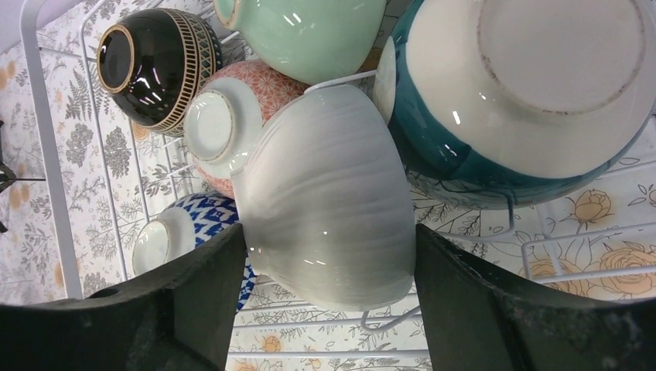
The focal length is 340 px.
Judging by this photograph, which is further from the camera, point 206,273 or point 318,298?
point 318,298

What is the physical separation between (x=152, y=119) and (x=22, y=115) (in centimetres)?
43.2

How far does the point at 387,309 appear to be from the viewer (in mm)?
258

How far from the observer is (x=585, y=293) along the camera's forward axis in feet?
0.65

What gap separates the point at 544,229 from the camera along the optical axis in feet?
0.62

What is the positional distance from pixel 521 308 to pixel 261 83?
7.88 inches

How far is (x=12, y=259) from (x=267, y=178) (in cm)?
68.5

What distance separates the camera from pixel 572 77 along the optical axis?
107 mm

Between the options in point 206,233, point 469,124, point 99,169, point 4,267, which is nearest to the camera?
point 469,124

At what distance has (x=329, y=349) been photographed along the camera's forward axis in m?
0.28

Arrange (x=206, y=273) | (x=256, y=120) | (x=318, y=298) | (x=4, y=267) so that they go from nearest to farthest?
(x=206, y=273), (x=318, y=298), (x=256, y=120), (x=4, y=267)

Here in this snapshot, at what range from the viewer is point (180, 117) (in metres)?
0.28

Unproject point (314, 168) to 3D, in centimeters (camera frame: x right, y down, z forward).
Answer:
(-0.6, -0.8, 12.8)

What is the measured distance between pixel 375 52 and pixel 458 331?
0.14m

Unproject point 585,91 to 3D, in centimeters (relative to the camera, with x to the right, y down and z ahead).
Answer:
(8.2, -3.2, 10.7)

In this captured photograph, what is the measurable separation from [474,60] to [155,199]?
37.0 cm

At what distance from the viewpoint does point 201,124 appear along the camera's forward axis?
0.22 meters

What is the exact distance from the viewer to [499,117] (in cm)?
11.3

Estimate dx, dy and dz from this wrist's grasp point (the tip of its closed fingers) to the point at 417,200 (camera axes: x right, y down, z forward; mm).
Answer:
(63, -10, 93)

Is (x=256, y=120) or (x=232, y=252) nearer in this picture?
(x=232, y=252)

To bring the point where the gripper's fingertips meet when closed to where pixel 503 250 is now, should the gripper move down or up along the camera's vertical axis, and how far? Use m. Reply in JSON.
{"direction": "down", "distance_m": 0.021}

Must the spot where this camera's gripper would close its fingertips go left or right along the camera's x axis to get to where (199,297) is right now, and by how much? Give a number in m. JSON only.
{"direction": "left", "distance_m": 0.036}

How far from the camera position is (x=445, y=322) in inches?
4.04

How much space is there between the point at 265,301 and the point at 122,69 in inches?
9.00

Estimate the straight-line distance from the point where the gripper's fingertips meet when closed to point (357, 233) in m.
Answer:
0.03

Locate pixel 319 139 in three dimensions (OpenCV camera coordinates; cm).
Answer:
(-0.4, -1.9, 13.1)

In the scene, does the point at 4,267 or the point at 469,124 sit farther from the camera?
the point at 4,267
